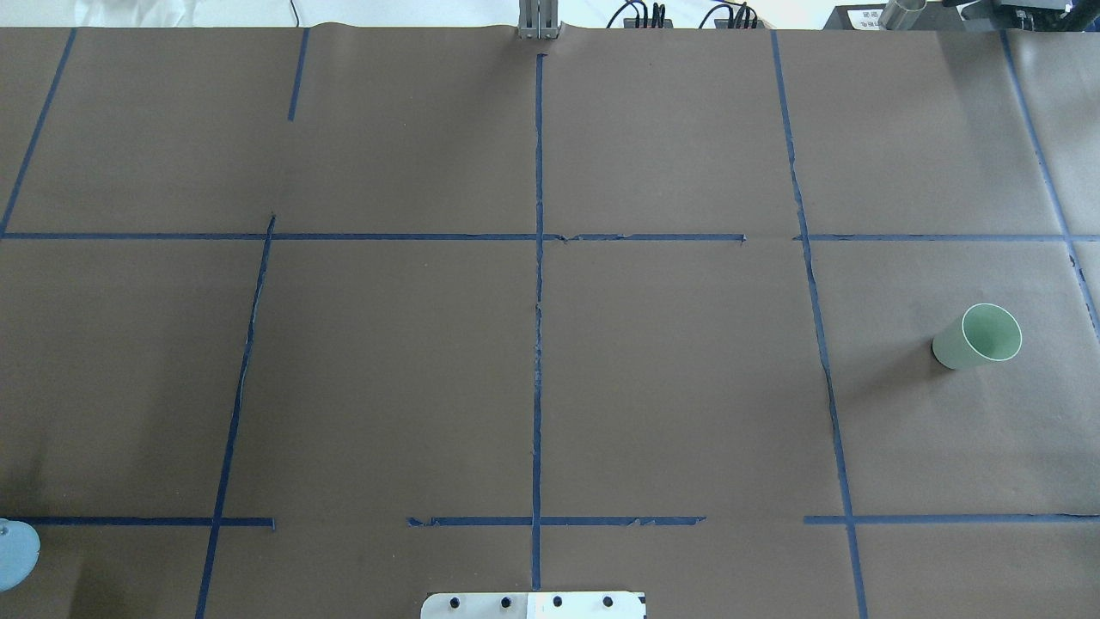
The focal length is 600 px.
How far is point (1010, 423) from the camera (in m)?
0.805
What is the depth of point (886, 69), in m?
1.020
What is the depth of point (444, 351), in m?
0.831
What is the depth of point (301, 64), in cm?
100.6
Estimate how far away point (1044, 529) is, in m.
0.761
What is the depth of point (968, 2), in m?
1.169
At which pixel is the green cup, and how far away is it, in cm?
(986, 331), 80.7 cm
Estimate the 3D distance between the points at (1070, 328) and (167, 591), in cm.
124.6
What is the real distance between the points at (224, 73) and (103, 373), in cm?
51.6
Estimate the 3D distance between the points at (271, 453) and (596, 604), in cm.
45.6
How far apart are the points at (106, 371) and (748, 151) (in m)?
0.987
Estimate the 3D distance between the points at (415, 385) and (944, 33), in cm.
107.0
